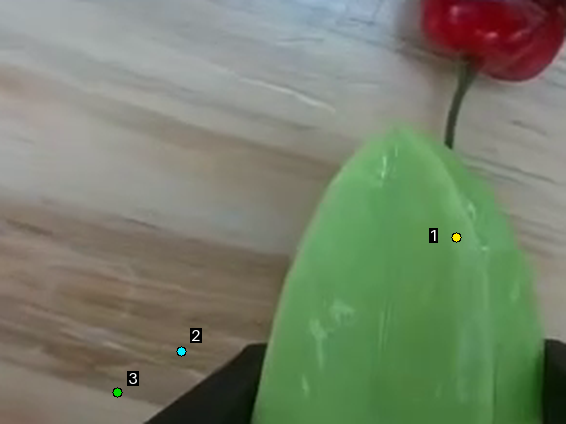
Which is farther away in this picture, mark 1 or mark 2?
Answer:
Mark 2
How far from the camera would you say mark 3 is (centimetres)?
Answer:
12.4 centimetres
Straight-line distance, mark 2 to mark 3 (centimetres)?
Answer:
1.5 centimetres
